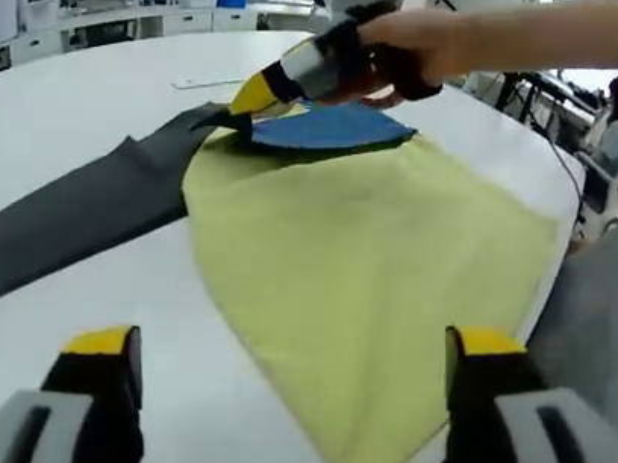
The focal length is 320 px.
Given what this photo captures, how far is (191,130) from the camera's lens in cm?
35.2

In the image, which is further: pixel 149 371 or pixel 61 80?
pixel 61 80

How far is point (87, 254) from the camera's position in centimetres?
20.3

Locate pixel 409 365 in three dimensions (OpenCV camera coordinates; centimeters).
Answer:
(6.5, 8.7, 18.5)

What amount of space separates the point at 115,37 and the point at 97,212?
322.3cm

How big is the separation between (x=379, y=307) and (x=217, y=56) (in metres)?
0.712

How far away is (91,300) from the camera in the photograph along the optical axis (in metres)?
0.178

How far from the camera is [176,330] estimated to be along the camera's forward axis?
0.589 feet

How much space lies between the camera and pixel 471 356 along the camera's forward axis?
0.290 ft

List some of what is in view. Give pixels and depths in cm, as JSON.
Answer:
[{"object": "white worktop", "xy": [18, 129], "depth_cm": 32.0}]

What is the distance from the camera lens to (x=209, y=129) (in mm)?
367

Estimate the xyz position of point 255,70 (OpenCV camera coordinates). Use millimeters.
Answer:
(-111, -338, 605)

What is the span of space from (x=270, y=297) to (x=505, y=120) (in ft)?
2.494

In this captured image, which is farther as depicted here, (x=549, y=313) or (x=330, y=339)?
(x=549, y=313)

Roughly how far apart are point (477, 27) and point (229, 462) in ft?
1.133

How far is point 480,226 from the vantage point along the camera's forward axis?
30.7 cm

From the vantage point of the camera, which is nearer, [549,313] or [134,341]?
[134,341]

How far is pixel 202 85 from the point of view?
0.498m
